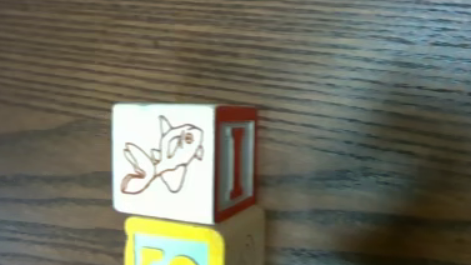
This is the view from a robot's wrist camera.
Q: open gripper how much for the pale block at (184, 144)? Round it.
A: From the image, the width of the pale block at (184, 144) is estimated at 4 centimeters.
